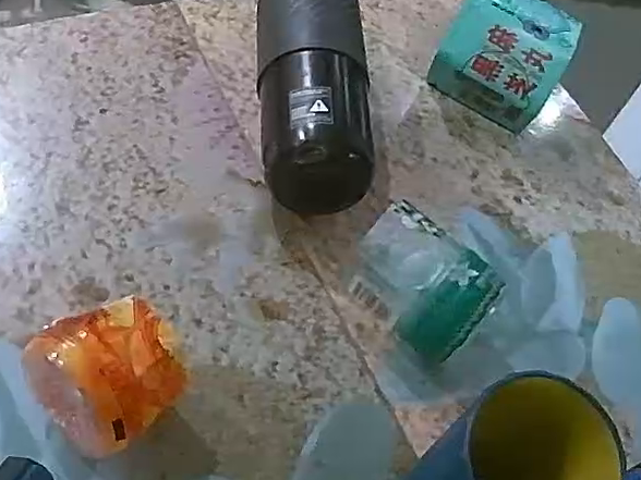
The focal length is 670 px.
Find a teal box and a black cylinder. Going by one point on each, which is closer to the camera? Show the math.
Teal box: at (509, 44), depth: about 46.7 cm
Black cylinder: at (315, 108), depth: about 38.5 cm
Depths: 38.5 < 46.7
Closer: black cylinder
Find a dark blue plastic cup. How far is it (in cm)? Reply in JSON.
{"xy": [527, 471], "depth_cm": 30.6}
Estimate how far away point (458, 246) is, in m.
0.368
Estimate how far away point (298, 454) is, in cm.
34.0
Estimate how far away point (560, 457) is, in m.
0.289
